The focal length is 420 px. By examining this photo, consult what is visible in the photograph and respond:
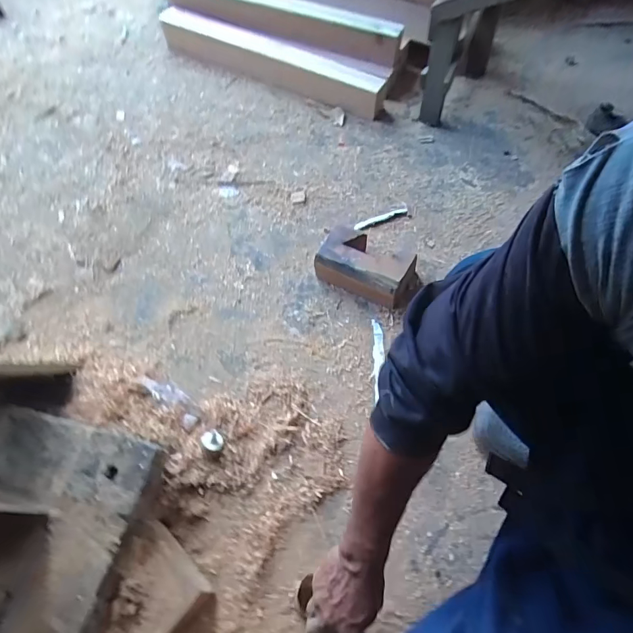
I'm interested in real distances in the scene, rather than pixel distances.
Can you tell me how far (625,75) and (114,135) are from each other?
57.02 inches

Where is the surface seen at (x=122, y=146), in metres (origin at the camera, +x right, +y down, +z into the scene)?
(-0.525, -0.459, 1.120)

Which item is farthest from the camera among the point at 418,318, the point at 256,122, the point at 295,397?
the point at 256,122

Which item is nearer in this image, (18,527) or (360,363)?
(18,527)

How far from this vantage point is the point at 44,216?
986 mm

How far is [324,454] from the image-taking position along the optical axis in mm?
678

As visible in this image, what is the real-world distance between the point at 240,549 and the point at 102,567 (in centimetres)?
18.7

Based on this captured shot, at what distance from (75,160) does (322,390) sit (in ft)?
3.151

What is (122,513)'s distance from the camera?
53.9cm

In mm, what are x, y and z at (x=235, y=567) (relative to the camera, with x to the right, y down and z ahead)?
(-117, 364, 602)

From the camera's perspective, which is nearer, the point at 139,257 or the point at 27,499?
the point at 27,499

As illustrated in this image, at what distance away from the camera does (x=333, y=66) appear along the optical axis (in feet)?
3.705

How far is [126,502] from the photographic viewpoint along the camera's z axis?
546mm

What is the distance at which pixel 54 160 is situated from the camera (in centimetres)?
110.3

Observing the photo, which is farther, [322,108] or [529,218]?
[322,108]

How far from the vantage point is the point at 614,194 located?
0.220 m

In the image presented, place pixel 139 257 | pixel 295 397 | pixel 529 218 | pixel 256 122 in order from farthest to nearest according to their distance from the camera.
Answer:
pixel 256 122
pixel 139 257
pixel 295 397
pixel 529 218

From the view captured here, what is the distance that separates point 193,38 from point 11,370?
133.2 centimetres

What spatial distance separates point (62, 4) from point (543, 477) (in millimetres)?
2723

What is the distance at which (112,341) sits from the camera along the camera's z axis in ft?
2.691

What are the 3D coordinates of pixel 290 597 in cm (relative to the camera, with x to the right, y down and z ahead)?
(-3.7, 39.7, 58.8)

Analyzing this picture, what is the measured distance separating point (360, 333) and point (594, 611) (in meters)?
0.509

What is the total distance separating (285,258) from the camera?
0.899 metres
